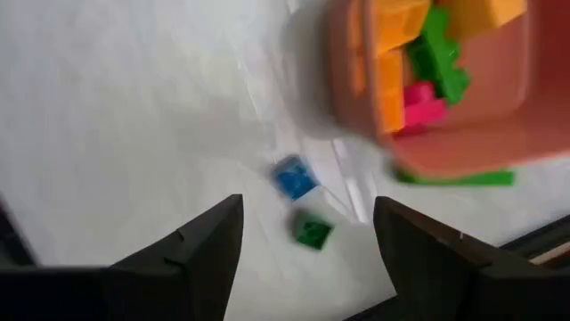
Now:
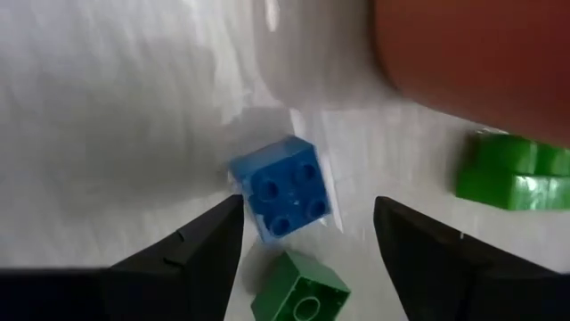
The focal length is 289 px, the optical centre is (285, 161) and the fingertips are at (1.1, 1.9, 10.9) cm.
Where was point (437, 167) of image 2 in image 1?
[384, 166]
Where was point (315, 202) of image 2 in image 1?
[309, 183]
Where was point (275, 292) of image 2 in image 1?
[300, 226]
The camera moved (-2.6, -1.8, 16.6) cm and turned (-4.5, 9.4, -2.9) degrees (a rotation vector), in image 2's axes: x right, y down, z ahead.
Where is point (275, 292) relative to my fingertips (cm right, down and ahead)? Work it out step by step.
Same point in image 1: (300, 226)
Lens distortion: small
Corrected for the turn = (300, 226) rotated by (4.5, -9.4, 2.9) degrees = (250, 202)
Parallax in y = 202 - 292 = -90 px
Pixels from centre = 202 - 161 = 41 px
Depth = (focal length * move down - pixels from centre * move ahead) / parallax = (289 * (-1.8) - 41 * 16.6) / (-90) = (-520.2 - 680.6) / (-90) = -1200.8 / (-90) = 13.3 cm
Right of the camera = (x - centre x) * depth / focal length = (275 - 285) * 13.3 / 289 = -0.5 cm
Down from the camera = (y - centre y) * depth / focal length = (292 - 161) * 13.3 / 289 = 6.0 cm
From the fingertips = (right, down, depth) - fingertips = (-0.5, 6.0, 13.3) - (1.1, 1.9, 10.9) = (-1.6, 4.1, 2.4) cm
Between the fingers? no
